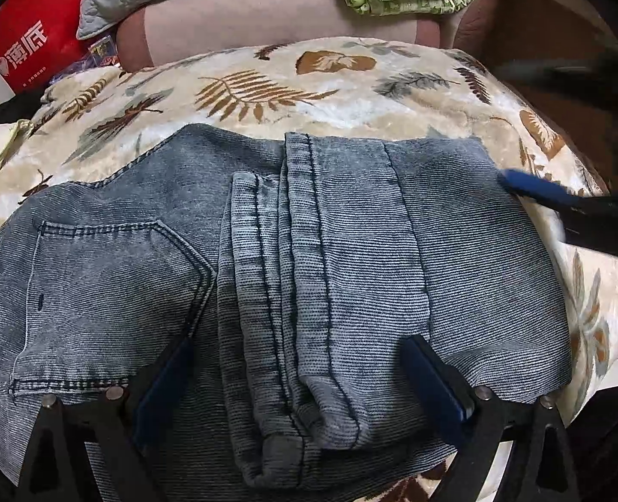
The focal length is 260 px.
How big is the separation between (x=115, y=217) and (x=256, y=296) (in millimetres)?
118

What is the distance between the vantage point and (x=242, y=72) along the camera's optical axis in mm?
298

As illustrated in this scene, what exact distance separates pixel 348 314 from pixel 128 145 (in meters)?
0.245

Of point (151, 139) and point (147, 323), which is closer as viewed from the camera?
point (147, 323)

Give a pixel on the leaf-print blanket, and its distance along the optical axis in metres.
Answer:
(253, 85), 0.271 metres

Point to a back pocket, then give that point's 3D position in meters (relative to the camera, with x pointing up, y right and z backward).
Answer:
(103, 295), at (-0.022, -0.109, -0.108)

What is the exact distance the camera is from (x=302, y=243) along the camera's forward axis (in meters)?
0.121

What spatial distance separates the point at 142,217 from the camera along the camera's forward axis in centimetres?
14.5

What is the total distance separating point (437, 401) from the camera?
71 mm

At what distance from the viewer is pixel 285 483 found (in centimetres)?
6.6

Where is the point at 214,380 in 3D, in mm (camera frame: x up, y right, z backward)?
(-52, -38, -93)

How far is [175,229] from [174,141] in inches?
3.40

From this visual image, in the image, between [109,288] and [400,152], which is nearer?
[109,288]

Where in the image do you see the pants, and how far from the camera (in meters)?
[253,270], 0.118 meters

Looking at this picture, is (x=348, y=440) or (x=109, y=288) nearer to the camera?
(x=348, y=440)

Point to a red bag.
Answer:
(35, 34)

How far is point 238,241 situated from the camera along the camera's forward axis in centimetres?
12.6

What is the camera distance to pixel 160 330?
0.105 m

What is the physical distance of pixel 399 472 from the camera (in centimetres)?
7.1

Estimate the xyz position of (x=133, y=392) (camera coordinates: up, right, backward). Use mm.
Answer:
(-46, -58, -63)

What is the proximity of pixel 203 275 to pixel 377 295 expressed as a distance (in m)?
0.083
